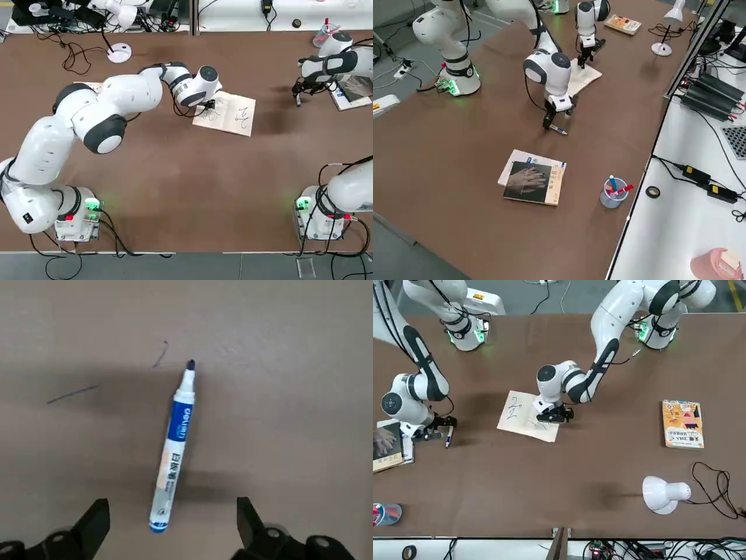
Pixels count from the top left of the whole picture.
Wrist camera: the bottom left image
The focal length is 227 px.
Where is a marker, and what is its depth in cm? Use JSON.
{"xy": [172, 449], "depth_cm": 16.5}
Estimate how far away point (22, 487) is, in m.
0.19
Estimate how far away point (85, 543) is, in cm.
10.8
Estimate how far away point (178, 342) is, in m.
0.16
